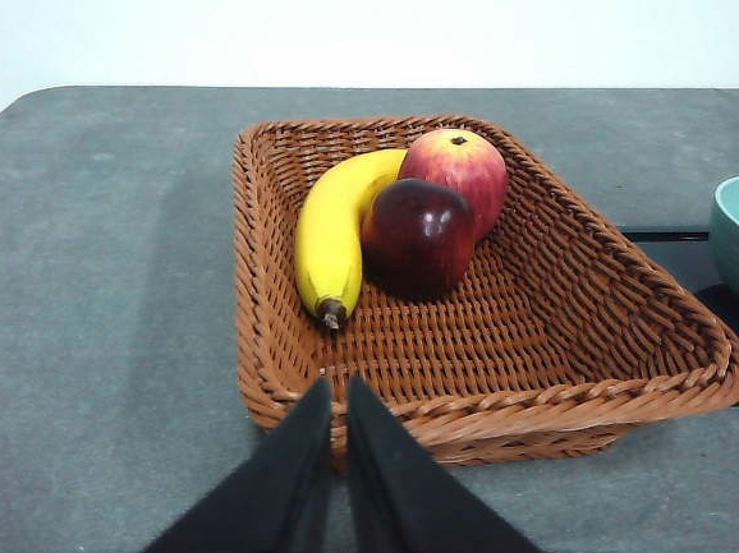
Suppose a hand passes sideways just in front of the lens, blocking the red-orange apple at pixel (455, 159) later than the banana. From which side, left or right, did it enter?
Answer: left
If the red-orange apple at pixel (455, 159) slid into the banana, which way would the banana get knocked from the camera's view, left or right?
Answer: left
